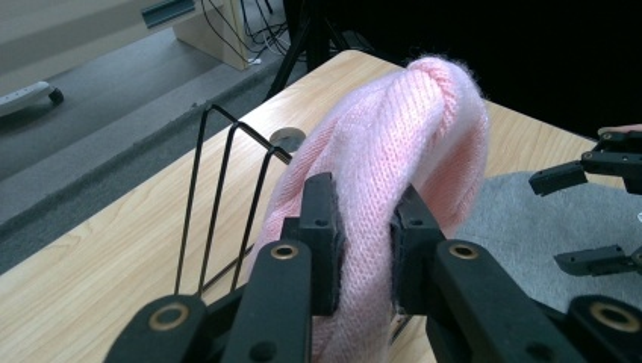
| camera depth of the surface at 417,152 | 0.090 m |
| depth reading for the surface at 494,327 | 0.051 m |
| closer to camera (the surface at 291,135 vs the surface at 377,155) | the surface at 377,155 |
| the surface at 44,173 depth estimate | 1.198 m |
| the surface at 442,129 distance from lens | 0.096 m |
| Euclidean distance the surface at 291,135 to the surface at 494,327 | 0.416 m |
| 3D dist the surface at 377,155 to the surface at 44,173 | 1.515 m |
